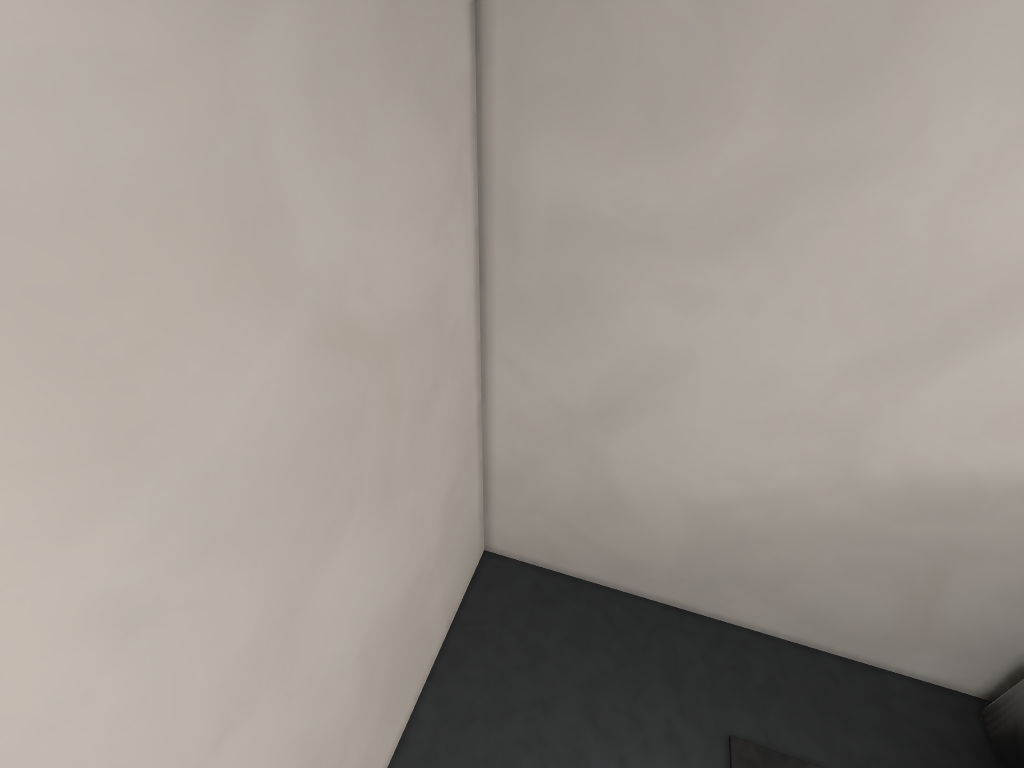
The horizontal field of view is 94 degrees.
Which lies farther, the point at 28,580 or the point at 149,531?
the point at 149,531

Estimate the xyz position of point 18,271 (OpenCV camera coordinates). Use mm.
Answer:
(-321, -73, 309)

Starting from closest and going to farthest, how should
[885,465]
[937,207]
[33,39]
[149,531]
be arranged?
[33,39]
[149,531]
[937,207]
[885,465]

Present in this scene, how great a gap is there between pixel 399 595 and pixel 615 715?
0.713 m

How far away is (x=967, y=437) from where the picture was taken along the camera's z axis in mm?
960

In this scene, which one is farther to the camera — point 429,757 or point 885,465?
point 429,757

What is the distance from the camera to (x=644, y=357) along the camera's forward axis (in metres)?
1.090

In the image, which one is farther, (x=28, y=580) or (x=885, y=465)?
(x=885, y=465)

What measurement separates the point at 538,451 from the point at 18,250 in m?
1.149

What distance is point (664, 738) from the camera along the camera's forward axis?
4.022 ft

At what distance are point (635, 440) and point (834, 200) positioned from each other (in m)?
0.658

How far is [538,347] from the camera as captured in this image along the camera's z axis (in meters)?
1.166

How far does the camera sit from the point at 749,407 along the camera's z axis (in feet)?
3.526

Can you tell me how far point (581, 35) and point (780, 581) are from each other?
140.3 centimetres

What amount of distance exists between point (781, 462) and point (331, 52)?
1168 mm

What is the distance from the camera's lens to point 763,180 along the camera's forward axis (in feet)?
2.744

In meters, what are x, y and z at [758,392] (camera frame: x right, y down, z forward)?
(0.544, 0.019, 1.049)

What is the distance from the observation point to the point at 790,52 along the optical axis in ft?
2.416

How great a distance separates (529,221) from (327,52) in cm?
53.7

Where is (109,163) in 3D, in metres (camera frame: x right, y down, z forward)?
(-0.293, -0.161, 0.346)

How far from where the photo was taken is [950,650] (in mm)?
1266

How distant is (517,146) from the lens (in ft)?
3.064

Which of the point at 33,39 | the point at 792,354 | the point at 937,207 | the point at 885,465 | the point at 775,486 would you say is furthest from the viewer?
the point at 775,486
